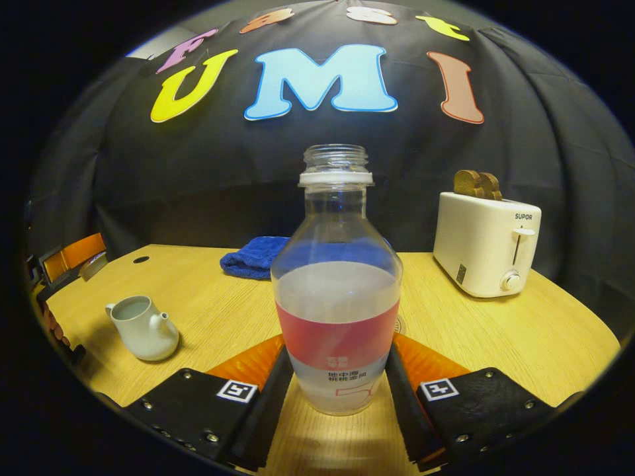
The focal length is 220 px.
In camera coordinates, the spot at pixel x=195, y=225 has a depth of fifty-three centimetres.
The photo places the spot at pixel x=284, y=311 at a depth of nine centimetres.
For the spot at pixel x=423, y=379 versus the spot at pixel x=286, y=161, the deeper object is the spot at pixel x=286, y=161.
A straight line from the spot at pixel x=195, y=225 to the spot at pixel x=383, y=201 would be fifty centimetres long.
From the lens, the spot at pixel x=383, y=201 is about forty-five centimetres away.
